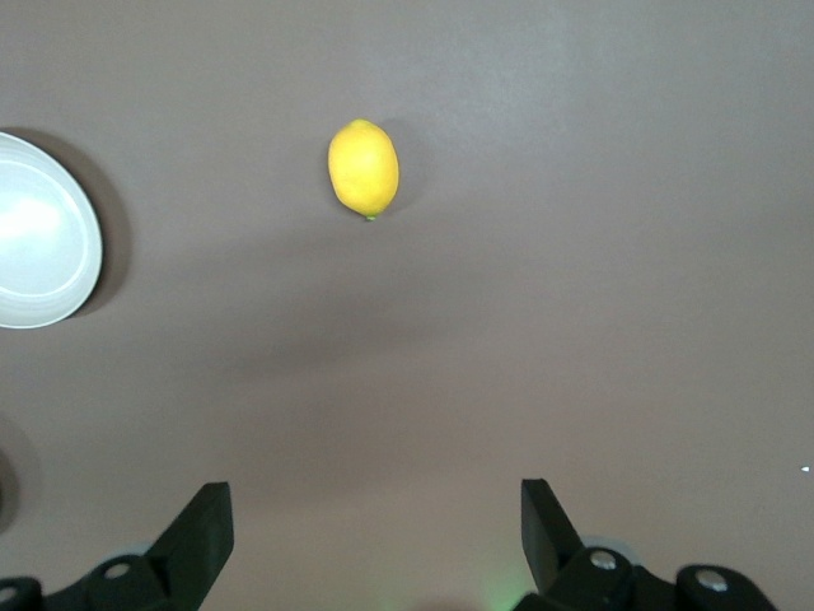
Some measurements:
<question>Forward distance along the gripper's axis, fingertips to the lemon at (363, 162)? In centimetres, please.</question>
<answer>29.3 centimetres</answer>
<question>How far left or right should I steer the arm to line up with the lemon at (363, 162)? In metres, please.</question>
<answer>0.028 metres to the left</answer>
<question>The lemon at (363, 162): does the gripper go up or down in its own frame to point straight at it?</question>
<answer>up</answer>
